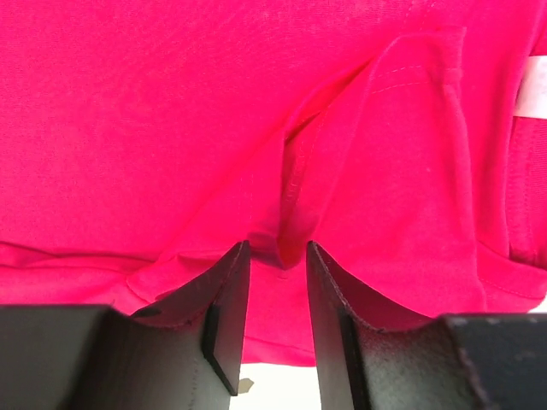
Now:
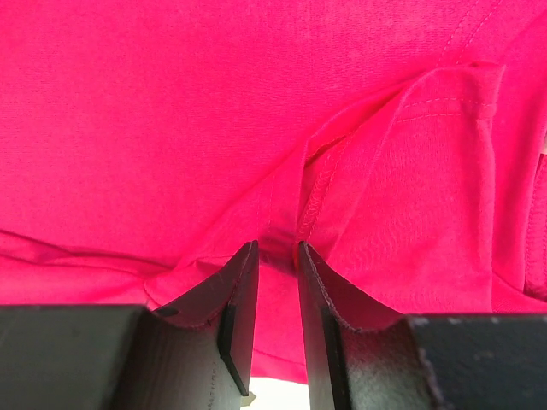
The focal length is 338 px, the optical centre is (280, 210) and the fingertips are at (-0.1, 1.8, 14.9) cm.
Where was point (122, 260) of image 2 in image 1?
[104, 258]
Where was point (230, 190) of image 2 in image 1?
[207, 181]
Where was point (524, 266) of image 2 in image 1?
[507, 232]
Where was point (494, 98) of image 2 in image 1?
[458, 62]
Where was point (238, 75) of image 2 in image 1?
[201, 61]
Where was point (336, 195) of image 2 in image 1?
[314, 178]
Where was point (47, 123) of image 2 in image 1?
[12, 125]
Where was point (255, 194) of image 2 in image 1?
[235, 185]
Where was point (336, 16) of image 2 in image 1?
out of view
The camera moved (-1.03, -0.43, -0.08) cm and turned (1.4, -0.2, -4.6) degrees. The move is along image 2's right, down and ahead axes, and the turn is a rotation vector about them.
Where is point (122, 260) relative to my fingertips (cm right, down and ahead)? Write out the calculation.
In image 1: (104, 258)
Lens distortion: small
Without the rotation = (104, 258) rotated by (-1.4, 0.2, 4.6) degrees = (101, 252)
Disparity in x = 101 − 122 = -21 px
Pixels from centre = 101 − 280 = -179 px
Depth = (focal length × move right − pixels from centre × move ahead) ÷ disparity = (338 × (-1.03) − (-179) × (-0.08)) ÷ (-21) = (-348.14 − 14.32) ÷ (-21) = -362.46 ÷ (-21) = 17.3 cm
Right of the camera = (x − centre x) × depth ÷ focal length = (122 − 280) × 17.3 ÷ 338 = -8.1 cm
Down from the camera = (y − centre y) × depth ÷ focal length = (260 − 210) × 17.3 ÷ 338 = 2.6 cm
Offset = (right, down, depth) − fingertips = (-8.1, 2.6, 17.3) − (-0.1, 1.8, 14.9) = (-8.0, 0.8, 2.4) cm
Would the fingertips close on that exact spot? no
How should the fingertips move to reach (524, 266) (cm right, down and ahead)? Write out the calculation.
In image 1: (507, 232)
Lens distortion: small
Without the rotation = (507, 232) rotated by (-1.4, 0.2, 4.6) degrees = (506, 259)
Disparity in x = 506 − 524 = -18 px
Pixels from centre = 506 − 280 = 226 px
Depth = (focal length × move right − pixels from centre × move ahead) ÷ disparity = (338 × (-1.03) − 226 × (-0.08)) ÷ (-18) = (-348.14 − (-18.08)) ÷ (-18) = -330.06 ÷ (-18) = 18.3 cm
Right of the camera ≈ 13.4 cm
Down from the camera ≈ 3.1 cm
Offset = (right, down, depth) − fingertips = (13.4, 3.1, 18.3) − (-0.1, 1.8, 14.9) = (13.5, 1.3, 3.4) cm
Would the fingertips close on that exact spot? no
